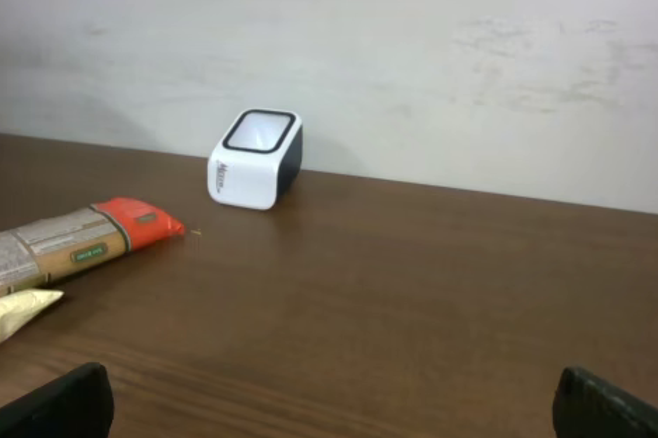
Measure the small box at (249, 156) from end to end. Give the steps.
Real span: about 11.2 cm
Opposite edges: (213, 150), (300, 165)
Span in pixels = sqrt((300 - 213)^2 + (165 - 150)^2) = 88 px
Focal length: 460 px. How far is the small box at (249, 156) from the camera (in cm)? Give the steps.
Depth = focal length * real span / span in pixels = 460 * 11.2 / 88 = 58.5 cm
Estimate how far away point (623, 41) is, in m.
0.484
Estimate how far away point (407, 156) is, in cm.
61.0
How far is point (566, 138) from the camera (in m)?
0.545
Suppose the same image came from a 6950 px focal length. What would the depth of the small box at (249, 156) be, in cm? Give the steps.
Depth = focal length * real span / span in pixels = 6950 * 11.2 / 88 = 884.5 cm
